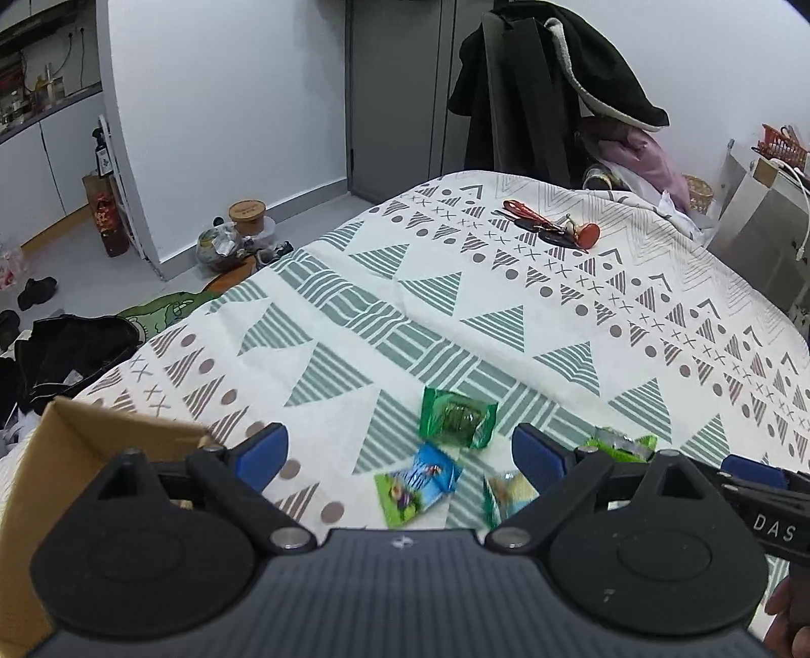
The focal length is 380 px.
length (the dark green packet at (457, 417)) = 57 mm.
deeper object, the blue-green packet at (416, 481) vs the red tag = The red tag.
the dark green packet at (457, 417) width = 39 mm.
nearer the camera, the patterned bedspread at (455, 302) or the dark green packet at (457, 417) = The dark green packet.
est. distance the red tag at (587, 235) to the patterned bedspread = 249 mm.
